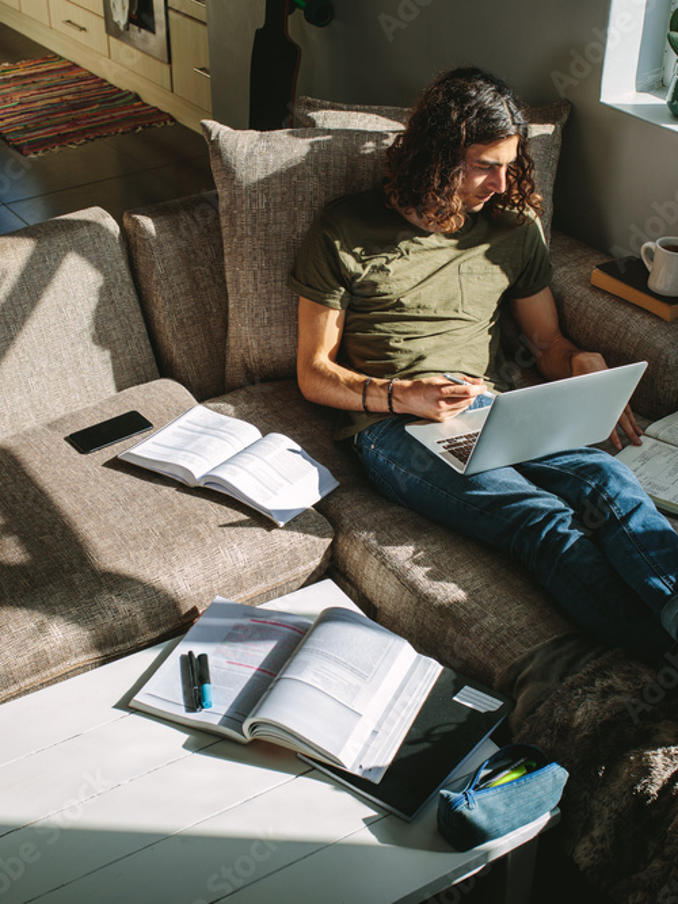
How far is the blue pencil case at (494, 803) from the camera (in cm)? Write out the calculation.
Opposite edges: (445, 841), (556, 763)
Actual size parallel to the image plane ≈ 18.2 cm
Size in pixels = sqrt((556 - 445)^2 + (841 - 763)^2) = 136 px
Focal length ≈ 1020 px
Depth = focal length * actual size / size in pixels = 1020 * 18.2 / 136 = 136.5 cm
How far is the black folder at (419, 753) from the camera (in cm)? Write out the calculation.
Opposite edges: (462, 676), (356, 792)
Actual size parallel to the image plane ≈ 23.2 cm
Size in pixels = sqrt((462 - 356)^2 + (792 - 676)^2) = 157 px
Depth = focal length * actual size / size in pixels = 1020 * 23.2 / 157 = 150.7 cm
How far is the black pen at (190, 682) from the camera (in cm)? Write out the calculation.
Opposite edges: (187, 653), (193, 712)
Actual size parallel to the image plane ≈ 9.2 cm
Size in pixels = sqrt((193 - 187)^2 + (712 - 653)^2) = 59 px
Depth = focal length * actual size / size in pixels = 1020 * 9.2 / 59 = 159.1 cm
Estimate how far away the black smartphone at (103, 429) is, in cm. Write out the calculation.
Opposite edges: (72, 446), (145, 418)
Actual size parallel to the image plane ≈ 16.7 cm
Size in pixels = sqrt((145 - 72)^2 + (446 - 418)^2) = 78 px
Depth = focal length * actual size / size in pixels = 1020 * 16.7 / 78 = 218.4 cm
